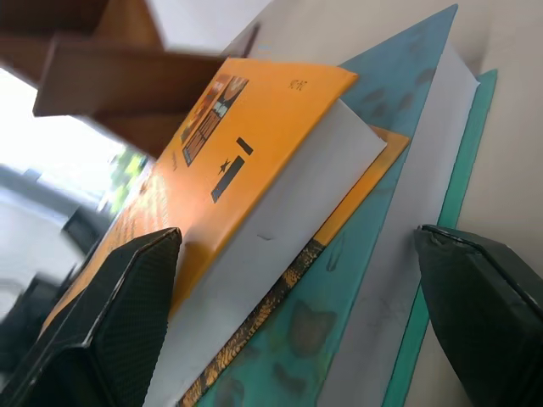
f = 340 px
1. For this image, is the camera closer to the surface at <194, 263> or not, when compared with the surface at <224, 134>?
Yes
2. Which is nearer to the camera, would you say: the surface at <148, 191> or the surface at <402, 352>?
The surface at <402, 352>
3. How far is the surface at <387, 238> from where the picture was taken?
Around 9.0 centimeters
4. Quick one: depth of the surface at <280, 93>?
Around 11.4 centimeters
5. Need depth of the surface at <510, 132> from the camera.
Around 10.4 centimeters
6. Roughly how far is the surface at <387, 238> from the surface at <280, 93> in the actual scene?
Around 6.0 centimeters
